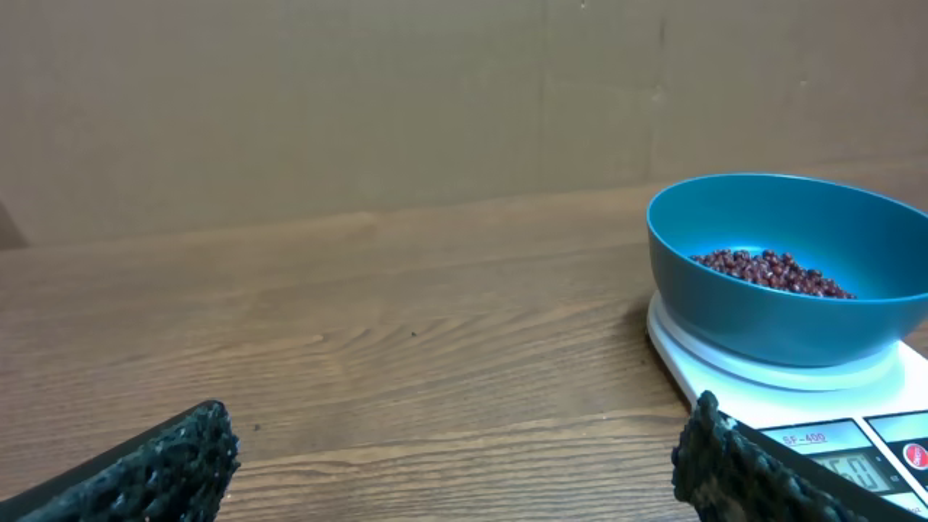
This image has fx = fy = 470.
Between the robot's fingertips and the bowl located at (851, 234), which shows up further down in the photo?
The robot's fingertips
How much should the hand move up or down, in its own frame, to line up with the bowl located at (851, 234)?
Down: 5.4 cm
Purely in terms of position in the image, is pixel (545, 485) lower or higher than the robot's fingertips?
Lower
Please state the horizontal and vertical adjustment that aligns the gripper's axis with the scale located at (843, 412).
Right: 21.7 cm, then down: 12.3 cm
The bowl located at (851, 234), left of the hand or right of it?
Right
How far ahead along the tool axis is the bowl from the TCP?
Approximately 23.1 cm
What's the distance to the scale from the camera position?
Approximately 26.7 cm
